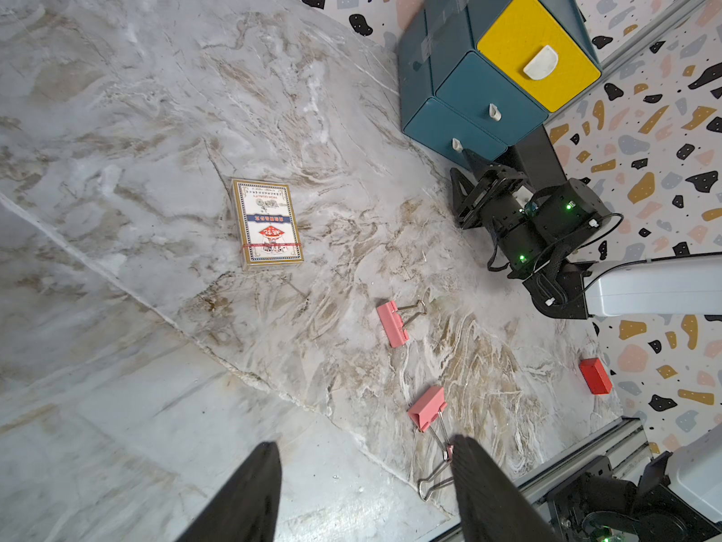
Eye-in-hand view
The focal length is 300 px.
Operator: Can you estimate how far the surface at (690, 93) is from the surface at (254, 376) in cm?
Robot: 91cm
Operator: I want the depth gap: how far behind the surface at (654, 278) is the surface at (611, 324) in cm?
Robot: 37cm
Operator: Distance of the surface at (84, 503) from the lens in cm?
Robot: 20cm
Operator: how about the surface at (254, 376), is it farther than 10cm from the camera
Robot: yes
